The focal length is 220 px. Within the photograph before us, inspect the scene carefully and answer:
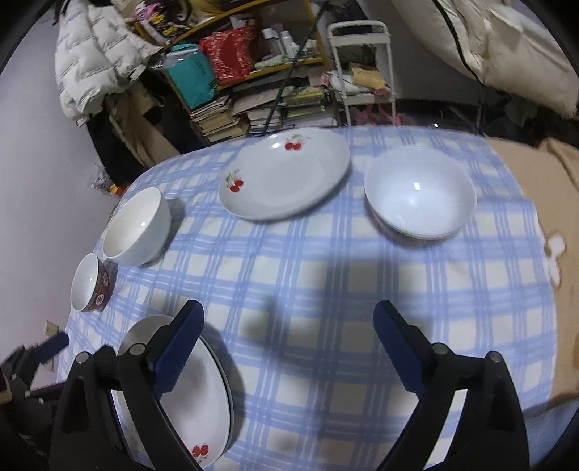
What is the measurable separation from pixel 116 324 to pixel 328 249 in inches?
13.59

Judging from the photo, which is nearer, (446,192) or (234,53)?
(446,192)

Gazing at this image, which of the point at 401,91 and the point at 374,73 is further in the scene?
the point at 401,91

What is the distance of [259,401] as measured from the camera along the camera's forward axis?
171 millimetres

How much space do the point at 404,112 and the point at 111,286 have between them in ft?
4.61

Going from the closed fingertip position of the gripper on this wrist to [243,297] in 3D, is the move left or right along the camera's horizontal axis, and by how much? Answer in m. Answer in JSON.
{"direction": "left", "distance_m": 0.049}

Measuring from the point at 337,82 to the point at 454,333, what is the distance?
814 mm

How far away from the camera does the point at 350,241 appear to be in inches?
8.98

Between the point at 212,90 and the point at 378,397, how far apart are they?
1.10 m

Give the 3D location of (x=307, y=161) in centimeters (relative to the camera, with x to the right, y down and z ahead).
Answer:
(2.7, -11.8, 31.6)

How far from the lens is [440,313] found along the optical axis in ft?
0.53

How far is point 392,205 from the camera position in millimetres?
230

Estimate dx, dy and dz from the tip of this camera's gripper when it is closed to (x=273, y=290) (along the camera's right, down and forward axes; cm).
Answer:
(-1.7, 1.4, 9.4)

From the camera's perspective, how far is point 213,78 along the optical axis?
743 mm

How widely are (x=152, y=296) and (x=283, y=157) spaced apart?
0.29 metres

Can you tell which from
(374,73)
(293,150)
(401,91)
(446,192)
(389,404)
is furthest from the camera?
(401,91)

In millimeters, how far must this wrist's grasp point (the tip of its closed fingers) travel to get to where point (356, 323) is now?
91

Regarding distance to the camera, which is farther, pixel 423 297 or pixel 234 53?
pixel 234 53

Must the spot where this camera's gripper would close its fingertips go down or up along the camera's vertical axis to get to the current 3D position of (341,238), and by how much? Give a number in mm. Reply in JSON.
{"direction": "up", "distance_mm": 38}

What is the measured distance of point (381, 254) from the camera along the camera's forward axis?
0.692 ft

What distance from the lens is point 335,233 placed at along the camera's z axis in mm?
237

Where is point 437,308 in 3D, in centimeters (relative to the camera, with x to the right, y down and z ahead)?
(13.6, 6.2, 16.4)

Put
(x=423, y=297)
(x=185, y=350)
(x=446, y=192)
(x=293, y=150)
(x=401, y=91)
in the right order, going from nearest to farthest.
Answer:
(x=185, y=350)
(x=423, y=297)
(x=446, y=192)
(x=293, y=150)
(x=401, y=91)

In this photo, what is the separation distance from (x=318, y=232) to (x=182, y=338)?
0.19 meters

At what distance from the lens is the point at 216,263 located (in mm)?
262

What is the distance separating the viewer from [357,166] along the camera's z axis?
0.28 meters

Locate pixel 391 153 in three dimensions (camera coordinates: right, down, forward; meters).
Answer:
(0.107, -0.092, 0.205)
